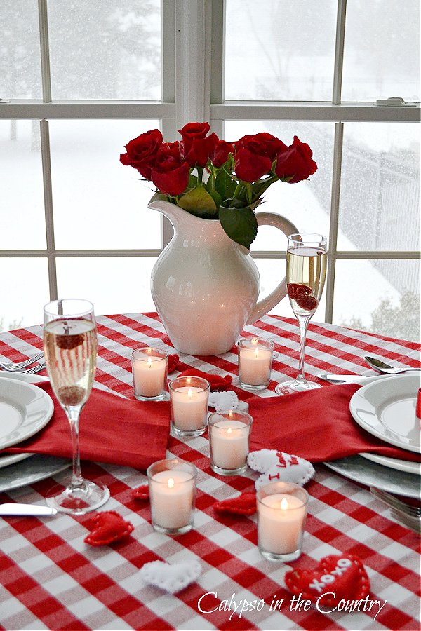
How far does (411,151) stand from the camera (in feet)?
7.72

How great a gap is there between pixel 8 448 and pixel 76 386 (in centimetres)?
16

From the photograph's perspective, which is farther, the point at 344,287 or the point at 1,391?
the point at 344,287

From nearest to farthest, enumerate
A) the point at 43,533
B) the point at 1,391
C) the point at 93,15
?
the point at 43,533, the point at 1,391, the point at 93,15

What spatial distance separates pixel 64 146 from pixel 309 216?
32.8 inches

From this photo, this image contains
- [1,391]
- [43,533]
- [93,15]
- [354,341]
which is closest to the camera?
[43,533]

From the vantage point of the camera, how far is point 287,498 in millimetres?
794

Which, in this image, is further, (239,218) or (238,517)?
(239,218)

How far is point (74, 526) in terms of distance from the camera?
84cm

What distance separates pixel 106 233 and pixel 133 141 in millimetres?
1180

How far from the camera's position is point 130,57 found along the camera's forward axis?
2256 millimetres

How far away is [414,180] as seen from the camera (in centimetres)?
239

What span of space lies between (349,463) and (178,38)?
5.35 ft

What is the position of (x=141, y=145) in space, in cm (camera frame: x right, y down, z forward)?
(-12, -29, 124)

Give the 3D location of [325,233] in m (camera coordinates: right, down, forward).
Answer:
(0.39, -0.28, 2.44)

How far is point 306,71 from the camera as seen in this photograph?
2.28 metres

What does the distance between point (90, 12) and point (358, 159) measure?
3.14ft

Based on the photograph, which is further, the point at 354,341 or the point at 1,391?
the point at 354,341

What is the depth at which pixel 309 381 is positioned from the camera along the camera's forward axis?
1.23 metres

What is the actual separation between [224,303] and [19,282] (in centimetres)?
132

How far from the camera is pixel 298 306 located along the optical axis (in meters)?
1.21

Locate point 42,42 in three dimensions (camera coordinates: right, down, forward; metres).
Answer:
(-0.51, -0.83, 2.20)

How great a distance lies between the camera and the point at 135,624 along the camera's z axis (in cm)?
69
